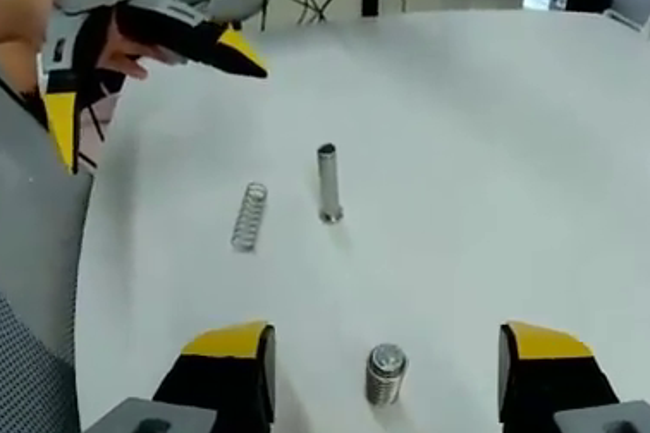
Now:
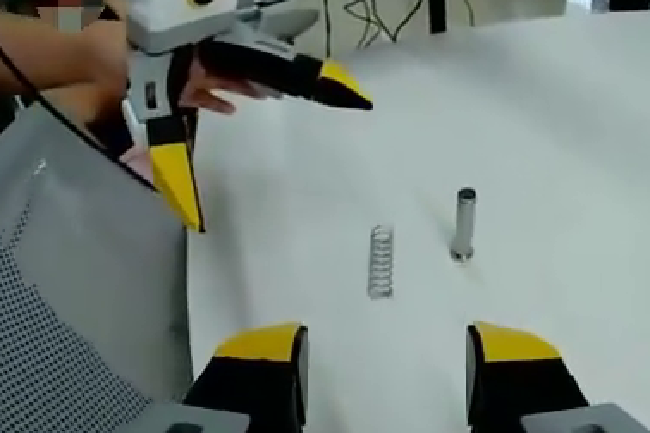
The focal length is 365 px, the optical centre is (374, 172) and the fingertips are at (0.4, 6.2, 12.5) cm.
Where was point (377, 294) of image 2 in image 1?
[240, 247]
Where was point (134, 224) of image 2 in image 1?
[46, 174]
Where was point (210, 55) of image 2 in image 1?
[125, 19]
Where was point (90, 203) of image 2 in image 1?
[6, 150]
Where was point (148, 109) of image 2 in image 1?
[53, 61]
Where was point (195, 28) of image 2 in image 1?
out of view
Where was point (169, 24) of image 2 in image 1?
out of view
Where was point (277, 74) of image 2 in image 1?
[182, 40]
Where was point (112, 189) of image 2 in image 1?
[26, 139]
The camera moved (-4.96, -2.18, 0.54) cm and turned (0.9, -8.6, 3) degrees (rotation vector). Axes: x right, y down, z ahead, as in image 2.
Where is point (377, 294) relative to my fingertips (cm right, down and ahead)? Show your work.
In image 1: (240, 247)
Lens distortion: too large to triangulate
Estimated depth ≈ 22.8 cm
Right of the camera ≈ 0.2 cm
Down from the camera ≈ 7.9 cm
From the fingertips = (right, down, depth) − fingertips = (0.2, 7.9, 22.8) − (0.4, 6.2, 12.5) = (-0.2, 1.7, 10.3) cm
If I closed now, would that point be between the fingertips? no
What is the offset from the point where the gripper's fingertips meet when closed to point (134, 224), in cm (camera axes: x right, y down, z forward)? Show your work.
In image 1: (46, 174)
Lens distortion: too large to triangulate
Estimated depth ≈ 24.7 cm
Right of the camera ≈ -19.4 cm
Down from the camera ≈ 4.2 cm
From the fingertips = (right, down, depth) − fingertips = (-19.4, 4.2, 24.7) − (0.4, 6.2, 12.5) = (-19.8, -2.0, 12.2) cm
If I closed now, would that point be between the fingertips? no
